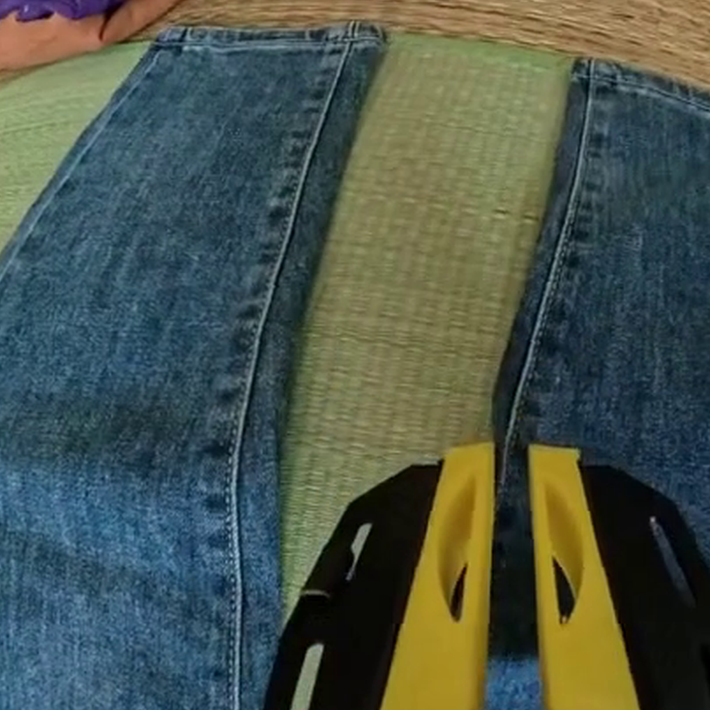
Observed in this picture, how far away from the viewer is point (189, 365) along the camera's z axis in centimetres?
23.3

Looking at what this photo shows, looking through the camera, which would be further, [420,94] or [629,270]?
[420,94]

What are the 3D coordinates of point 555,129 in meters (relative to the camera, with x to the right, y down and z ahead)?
(0.105, -0.135, 0.261)

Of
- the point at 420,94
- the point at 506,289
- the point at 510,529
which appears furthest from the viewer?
the point at 420,94

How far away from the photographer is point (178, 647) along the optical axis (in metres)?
0.188

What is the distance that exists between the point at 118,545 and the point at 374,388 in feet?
0.442

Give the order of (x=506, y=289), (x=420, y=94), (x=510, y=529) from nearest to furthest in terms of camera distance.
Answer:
(x=510, y=529) < (x=506, y=289) < (x=420, y=94)

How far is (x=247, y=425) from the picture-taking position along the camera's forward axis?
0.709 ft

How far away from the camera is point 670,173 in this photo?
0.231 m

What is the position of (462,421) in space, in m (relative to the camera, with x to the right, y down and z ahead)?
(0.044, 0.027, 0.202)

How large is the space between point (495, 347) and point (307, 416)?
87mm

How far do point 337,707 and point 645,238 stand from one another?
0.240m

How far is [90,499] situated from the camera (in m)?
0.217

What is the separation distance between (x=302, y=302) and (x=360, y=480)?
0.284ft

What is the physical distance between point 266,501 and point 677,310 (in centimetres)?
20.2

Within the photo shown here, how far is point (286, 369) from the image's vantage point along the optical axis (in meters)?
0.224

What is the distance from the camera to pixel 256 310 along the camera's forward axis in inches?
9.37

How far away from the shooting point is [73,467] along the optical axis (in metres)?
0.227

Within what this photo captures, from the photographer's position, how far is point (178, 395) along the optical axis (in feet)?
0.750

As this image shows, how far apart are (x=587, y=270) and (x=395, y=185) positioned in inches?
4.20

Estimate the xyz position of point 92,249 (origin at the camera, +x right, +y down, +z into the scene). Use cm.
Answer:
(-15.3, -6.5, 27.7)
